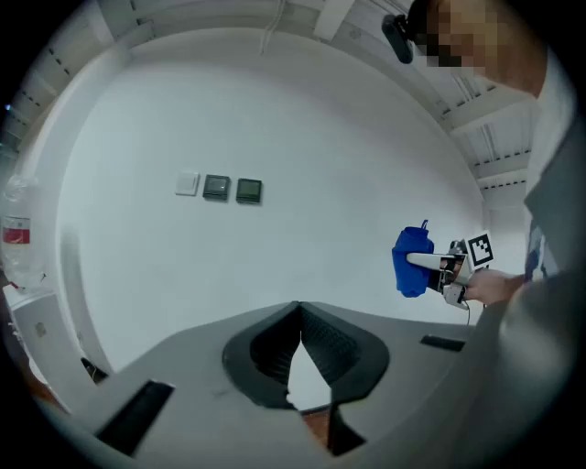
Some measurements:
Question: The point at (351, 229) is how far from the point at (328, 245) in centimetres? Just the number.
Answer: 12.8

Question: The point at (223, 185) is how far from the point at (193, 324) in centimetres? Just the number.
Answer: 53.4

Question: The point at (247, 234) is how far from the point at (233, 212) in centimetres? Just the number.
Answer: 9.5

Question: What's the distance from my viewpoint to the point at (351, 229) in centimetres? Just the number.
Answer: 56.0

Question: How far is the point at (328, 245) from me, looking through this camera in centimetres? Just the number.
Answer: 53.2

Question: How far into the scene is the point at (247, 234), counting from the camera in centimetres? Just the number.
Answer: 47.0

